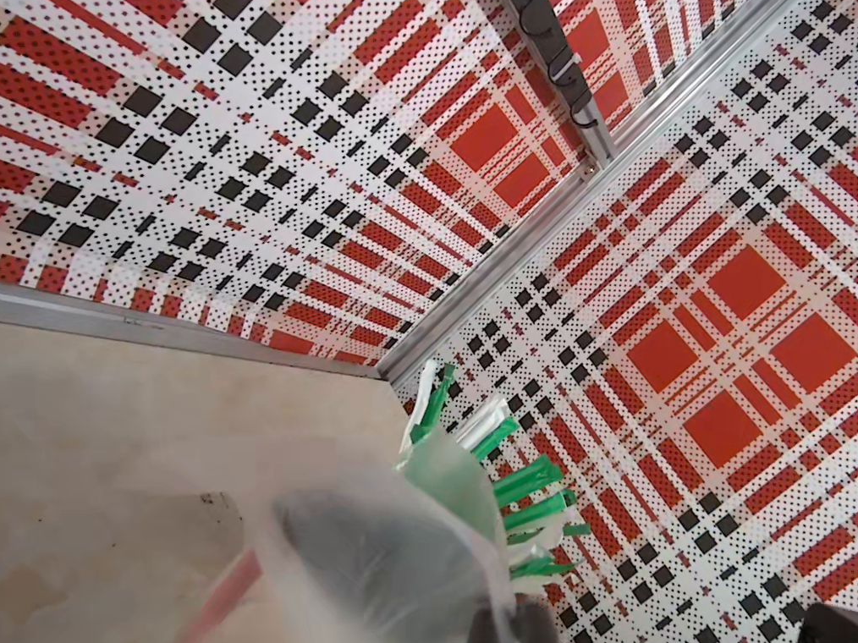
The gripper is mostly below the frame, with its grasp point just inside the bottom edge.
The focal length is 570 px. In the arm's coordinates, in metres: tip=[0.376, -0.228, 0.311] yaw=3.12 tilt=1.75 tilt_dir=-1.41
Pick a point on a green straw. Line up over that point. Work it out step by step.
Green straw: pixel (508, 427)
Where the gripper would land: below the picture
Offset right in the picture ≈ 0.091 m
Offset up in the picture ≈ 0.383 m
Picture right, in the arm's axes = (cos(yaw), sin(yaw)) = (cos(3.12), sin(3.12)) = (-1.000, 0.022)
Picture up, in the arm's axes = (-sin(yaw), cos(yaw)) = (-0.022, -1.000)
Move = offset right · picture right + offset up · picture up = 0.091 · (-1.000, 0.022) + 0.383 · (-0.022, -1.000) = (-0.099, -0.381) m
Goal = tip + move = (0.376, -0.228) + (-0.099, -0.381) = (0.277, -0.609) m
Distance to move = √((-0.099)² + (-0.381)²) = 0.394 m
Lined up to begin with (within 0.02 m)? 0.394 ≥ 0.02, so no
